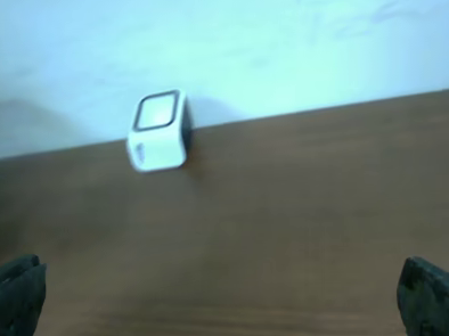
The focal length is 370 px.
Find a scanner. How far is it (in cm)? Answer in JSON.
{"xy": [157, 131], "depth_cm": 57.5}
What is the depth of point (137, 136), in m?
0.584
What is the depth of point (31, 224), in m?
0.557
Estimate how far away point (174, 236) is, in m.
0.450
